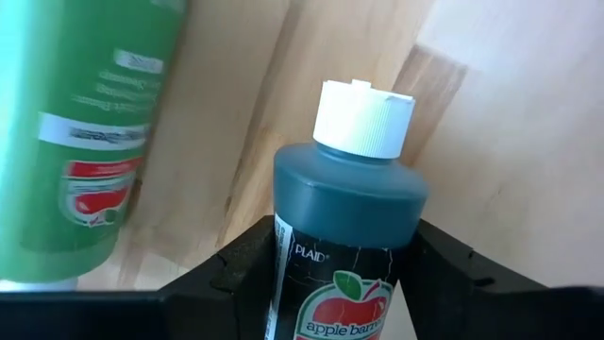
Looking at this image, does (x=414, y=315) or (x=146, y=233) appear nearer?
(x=414, y=315)

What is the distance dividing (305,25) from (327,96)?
0.164ft

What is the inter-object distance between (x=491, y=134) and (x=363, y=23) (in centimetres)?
6.5

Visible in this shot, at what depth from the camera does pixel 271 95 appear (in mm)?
129

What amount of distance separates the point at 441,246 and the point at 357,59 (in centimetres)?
7.7

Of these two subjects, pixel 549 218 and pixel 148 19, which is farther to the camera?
pixel 549 218

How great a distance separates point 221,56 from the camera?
128 millimetres

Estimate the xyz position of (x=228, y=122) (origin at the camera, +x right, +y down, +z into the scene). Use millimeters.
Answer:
(-33, -23, 135)

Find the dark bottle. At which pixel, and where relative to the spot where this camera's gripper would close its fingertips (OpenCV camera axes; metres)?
[348, 227], offset (0.001, -0.005, -0.032)

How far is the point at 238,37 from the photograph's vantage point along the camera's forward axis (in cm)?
12.5

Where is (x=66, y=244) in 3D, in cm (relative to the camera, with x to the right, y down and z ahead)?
(-9.3, 2.8, 11.8)

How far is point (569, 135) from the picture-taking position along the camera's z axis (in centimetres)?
11.3

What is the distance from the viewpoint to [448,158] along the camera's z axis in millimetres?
122

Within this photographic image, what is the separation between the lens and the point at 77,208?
113 millimetres

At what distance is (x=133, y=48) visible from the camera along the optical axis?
9.9cm

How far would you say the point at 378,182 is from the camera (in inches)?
3.10

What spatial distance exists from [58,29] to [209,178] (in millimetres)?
75

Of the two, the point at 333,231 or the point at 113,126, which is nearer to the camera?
the point at 333,231
